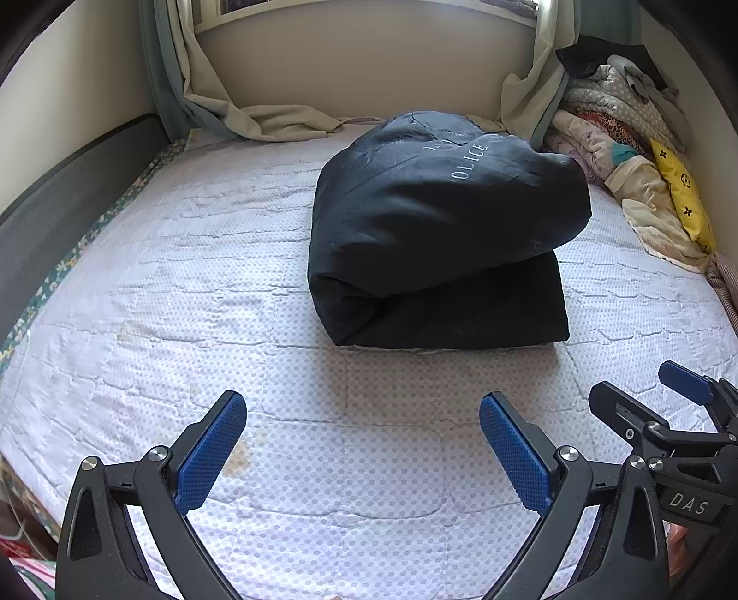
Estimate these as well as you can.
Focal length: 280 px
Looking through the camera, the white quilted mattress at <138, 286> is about 33.0 centimetres away.
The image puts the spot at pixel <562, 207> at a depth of 14.3 centimetres.
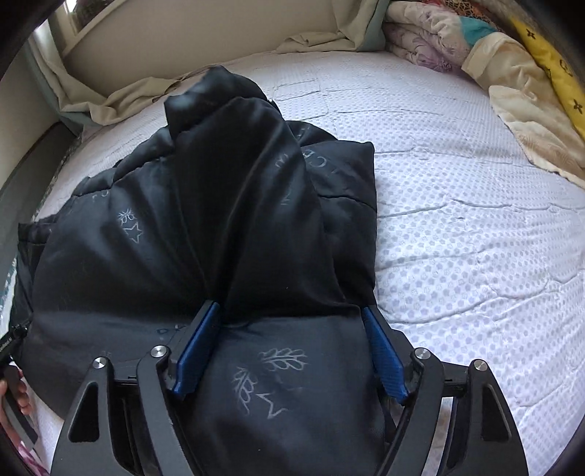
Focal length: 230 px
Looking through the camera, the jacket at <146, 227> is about 11.2 centimetres away.
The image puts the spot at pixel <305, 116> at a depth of 22.9 centimetres.
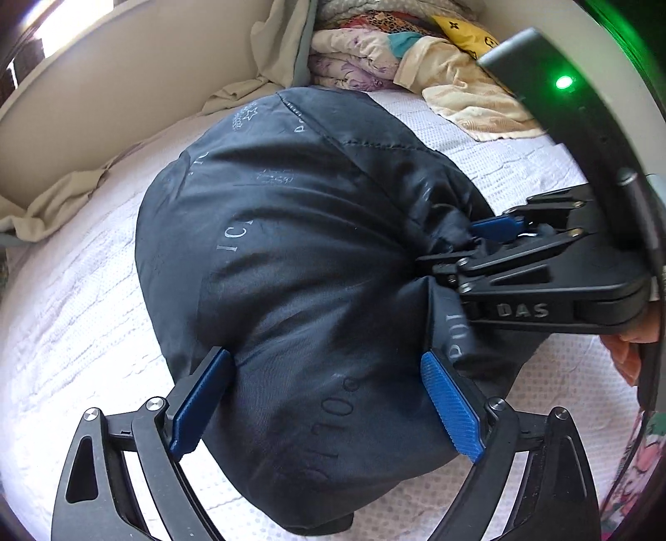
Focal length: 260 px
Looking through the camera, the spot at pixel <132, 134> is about 52.7 centimetres away.
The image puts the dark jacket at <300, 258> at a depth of 11.5 centimetres.
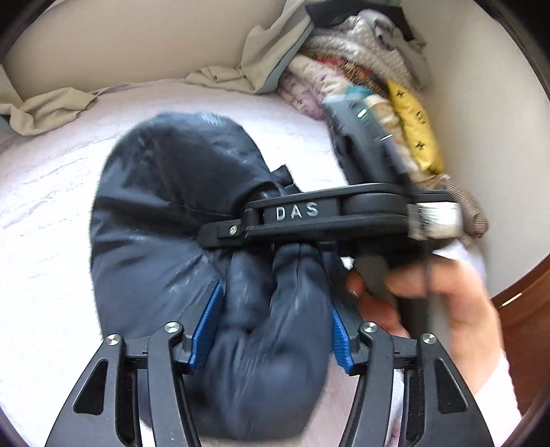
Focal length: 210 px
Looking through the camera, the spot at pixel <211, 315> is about 9.0 centimetres away.
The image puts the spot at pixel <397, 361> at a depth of 6.1 centimetres.
